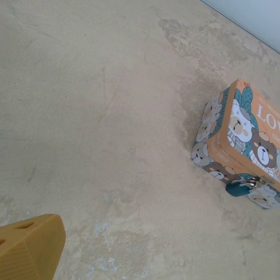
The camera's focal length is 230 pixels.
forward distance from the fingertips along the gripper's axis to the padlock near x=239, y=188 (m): 0.19
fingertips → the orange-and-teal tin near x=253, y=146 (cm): 22
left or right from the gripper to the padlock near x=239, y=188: right
